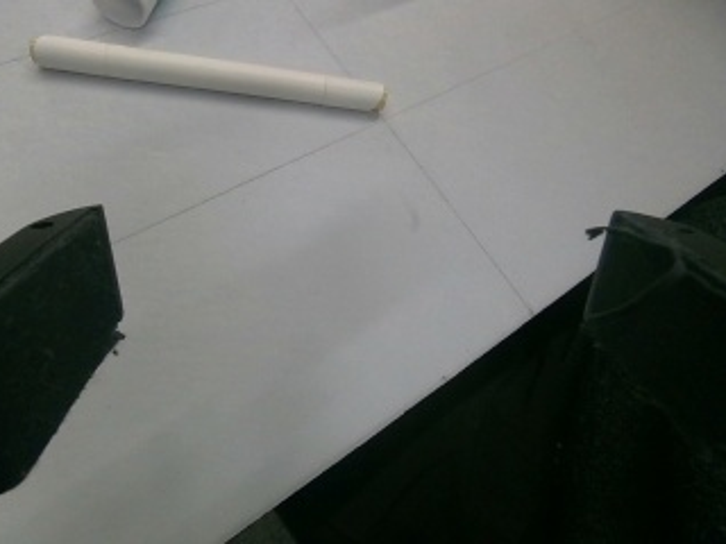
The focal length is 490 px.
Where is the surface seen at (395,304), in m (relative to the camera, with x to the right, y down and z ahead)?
(0.012, 0.013, 0.193)

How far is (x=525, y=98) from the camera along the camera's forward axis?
0.838ft

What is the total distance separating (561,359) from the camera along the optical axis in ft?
0.826

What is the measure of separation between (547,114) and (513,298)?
0.106 m

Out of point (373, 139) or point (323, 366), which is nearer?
point (323, 366)

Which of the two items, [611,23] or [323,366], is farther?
[611,23]

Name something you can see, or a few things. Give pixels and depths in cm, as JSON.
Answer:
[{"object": "pen", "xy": [209, 75], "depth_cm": 20.0}]

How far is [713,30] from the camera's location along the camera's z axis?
1.053 ft

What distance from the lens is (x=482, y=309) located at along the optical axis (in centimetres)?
20.3

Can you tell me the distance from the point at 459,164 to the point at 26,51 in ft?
0.625

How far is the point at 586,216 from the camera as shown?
237mm

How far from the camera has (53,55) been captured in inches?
7.27

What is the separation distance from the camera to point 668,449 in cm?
21.3

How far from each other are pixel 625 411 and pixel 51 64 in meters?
0.287

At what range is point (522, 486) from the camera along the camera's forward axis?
0.787 ft

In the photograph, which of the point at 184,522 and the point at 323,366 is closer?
the point at 184,522

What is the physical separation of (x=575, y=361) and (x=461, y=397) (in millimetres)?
63

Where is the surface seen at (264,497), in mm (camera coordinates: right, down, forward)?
(-32, 72, 155)
